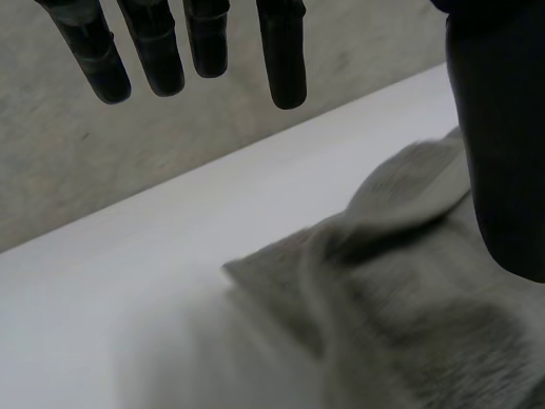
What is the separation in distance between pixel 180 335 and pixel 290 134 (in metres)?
0.418

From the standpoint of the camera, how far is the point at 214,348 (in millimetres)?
271

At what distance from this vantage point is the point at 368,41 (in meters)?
0.710

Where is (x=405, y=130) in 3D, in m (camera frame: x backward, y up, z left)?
(-0.518, 0.094, -0.168)

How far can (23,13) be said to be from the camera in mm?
498

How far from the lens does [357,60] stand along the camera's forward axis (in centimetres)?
71.1

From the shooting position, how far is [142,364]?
279mm

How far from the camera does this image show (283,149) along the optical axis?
59.4 cm

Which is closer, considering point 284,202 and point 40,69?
point 284,202

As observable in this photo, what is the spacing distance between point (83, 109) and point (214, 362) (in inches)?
16.67

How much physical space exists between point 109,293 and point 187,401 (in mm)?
168

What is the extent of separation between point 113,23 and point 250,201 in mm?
303

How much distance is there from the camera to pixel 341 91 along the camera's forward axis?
71.1 cm

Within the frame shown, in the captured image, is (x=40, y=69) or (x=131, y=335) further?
(x=40, y=69)

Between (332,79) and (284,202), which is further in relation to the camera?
(332,79)

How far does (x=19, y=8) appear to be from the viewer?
49.6cm

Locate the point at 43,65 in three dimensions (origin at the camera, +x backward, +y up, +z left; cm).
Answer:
(-52.0, 17.2, 28.4)
